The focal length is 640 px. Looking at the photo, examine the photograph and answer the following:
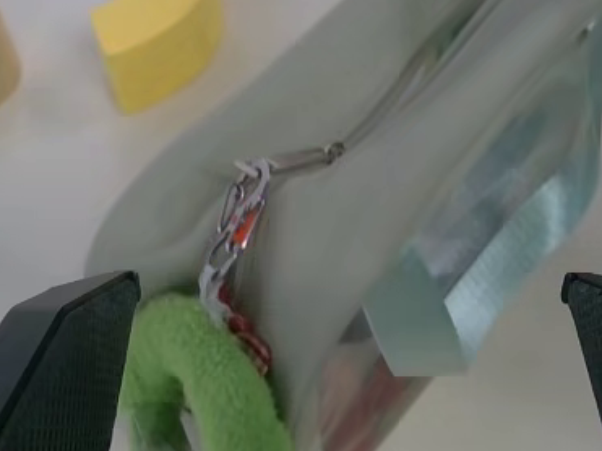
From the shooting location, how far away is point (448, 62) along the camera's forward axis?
0.676ft

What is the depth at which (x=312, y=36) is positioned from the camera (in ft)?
0.746

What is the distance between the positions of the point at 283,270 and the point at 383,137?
0.164 feet

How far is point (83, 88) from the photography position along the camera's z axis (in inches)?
16.87

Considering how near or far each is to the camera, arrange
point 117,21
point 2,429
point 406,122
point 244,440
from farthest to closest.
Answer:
1. point 117,21
2. point 406,122
3. point 244,440
4. point 2,429

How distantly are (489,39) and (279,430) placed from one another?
141 mm

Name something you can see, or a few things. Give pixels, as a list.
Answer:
- fuzzy ring (210, 417)

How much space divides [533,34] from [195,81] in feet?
0.880

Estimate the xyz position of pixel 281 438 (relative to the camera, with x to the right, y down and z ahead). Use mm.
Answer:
(-4, 48, 143)

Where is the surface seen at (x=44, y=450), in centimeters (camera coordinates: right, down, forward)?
(-2.7, 2.4, 6.7)

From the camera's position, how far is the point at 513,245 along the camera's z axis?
0.873 feet

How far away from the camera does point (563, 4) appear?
217 millimetres

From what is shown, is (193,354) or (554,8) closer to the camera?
(193,354)

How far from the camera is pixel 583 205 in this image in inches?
11.10

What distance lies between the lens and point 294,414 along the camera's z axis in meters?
0.156

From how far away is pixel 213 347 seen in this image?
148 mm

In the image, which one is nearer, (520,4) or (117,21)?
(520,4)

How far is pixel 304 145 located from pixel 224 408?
9.0 cm
